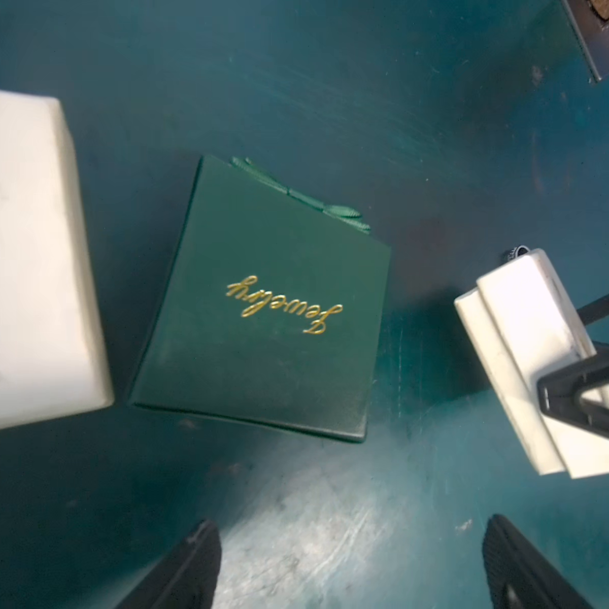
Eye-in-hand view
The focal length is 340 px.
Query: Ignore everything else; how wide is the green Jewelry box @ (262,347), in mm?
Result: 81 mm.
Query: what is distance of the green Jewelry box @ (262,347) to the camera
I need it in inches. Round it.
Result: 5 in.
